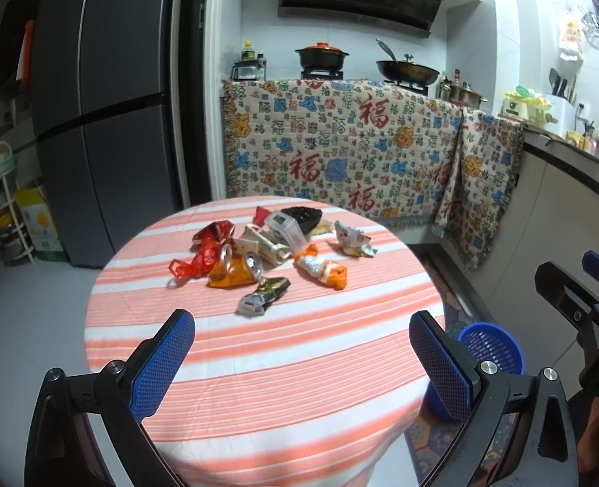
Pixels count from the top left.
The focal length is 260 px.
the orange-striped cloth at column 261, row 363 z distance from camera:
0.314 metres
depth reading for the grey fridge at column 107, row 110:
0.696 metres
the gold-black wrapper at column 263, row 295 depth:
0.378 metres
the orange-and-white packet at column 321, row 270 distance to camera:
0.431 metres
viewer distance to the red wrapper at column 205, row 251:
0.442 metres
